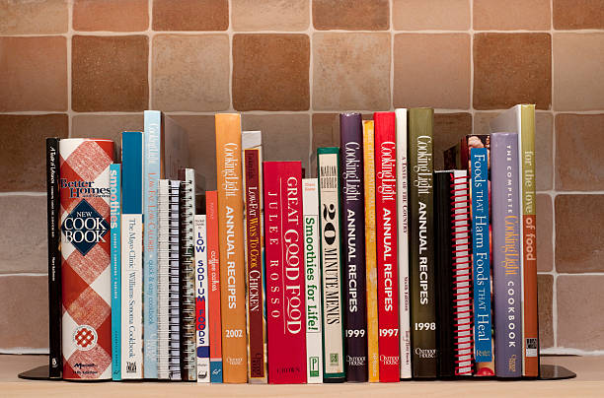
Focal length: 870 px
* **max dimension of the purple book spine at (353, 245) (centimetres):** 28.3
* **est. length of the white book spine at (403, 244) (centimetres):** 28.6
* **object width the hardcover book at (422, 244) (centimetres):** 2.3
* **width (the yellow book spine at (231, 247)) (centimetres):** 2.3
